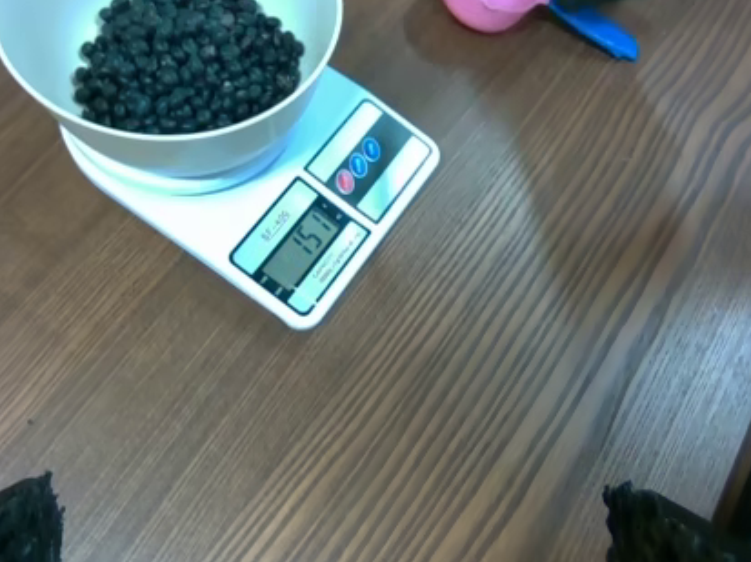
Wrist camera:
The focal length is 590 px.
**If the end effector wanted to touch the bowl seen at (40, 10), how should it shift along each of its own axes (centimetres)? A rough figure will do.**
In the end effector's own frame, reaching the bowl seen at (40, 10) takes a move of 16 centimetres to the left, 8 centimetres up and 27 centimetres forward.

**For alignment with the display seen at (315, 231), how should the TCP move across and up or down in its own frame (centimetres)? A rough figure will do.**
Aligning the claw with the display seen at (315, 231) in the gripper frame takes 2 centimetres to the left and 4 centimetres down.

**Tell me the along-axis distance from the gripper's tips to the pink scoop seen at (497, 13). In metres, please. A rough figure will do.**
Around 0.37 metres forward.

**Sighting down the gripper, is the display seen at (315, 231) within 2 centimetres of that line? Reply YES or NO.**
NO

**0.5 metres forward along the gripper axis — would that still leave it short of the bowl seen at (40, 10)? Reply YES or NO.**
NO

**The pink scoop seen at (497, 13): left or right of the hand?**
Right, I think.

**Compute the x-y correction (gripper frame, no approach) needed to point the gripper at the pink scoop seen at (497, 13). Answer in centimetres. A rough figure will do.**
It's 10 centimetres to the right and 8 centimetres up.

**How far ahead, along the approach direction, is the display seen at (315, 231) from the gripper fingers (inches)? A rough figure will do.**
10 inches.

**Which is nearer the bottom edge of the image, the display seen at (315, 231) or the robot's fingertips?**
The robot's fingertips are nearer the bottom of the image than the display seen at (315, 231).

